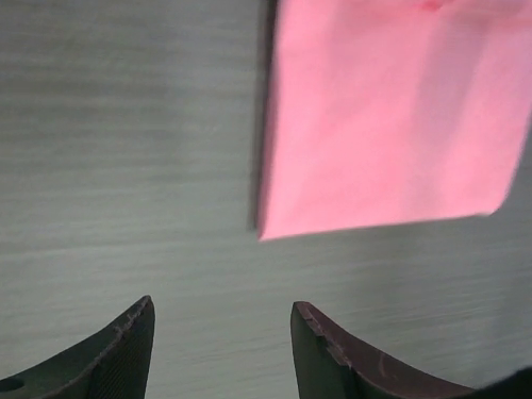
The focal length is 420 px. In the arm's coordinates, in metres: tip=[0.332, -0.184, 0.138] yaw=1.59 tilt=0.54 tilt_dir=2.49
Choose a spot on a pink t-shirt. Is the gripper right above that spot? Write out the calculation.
Pink t-shirt: at (394, 113)
Spot straight below the gripper: (155, 198)
Offset right in the image ≈ 0.164 m
Offset up in the image ≈ 0.043 m
Image right, in the arm's axes = (cos(yaw), sin(yaw)) = (cos(1.59), sin(1.59)) = (-0.019, 1.000)
Image up, in the arm's axes = (-sin(yaw), cos(yaw)) = (-1.000, -0.019)
Move = offset right × image right + offset up × image up = 0.164 × (-0.019, 1.000) + 0.043 × (-1.000, -0.019) = (-0.046, 0.163) m
Goal = tip + move = (0.332, -0.184) + (-0.046, 0.163) = (0.286, -0.021) m
Distance to move = √((-0.046)² + 0.163²) = 0.169 m
Lined up (within 0.02 m)? 0.169 ≥ 0.02, so no
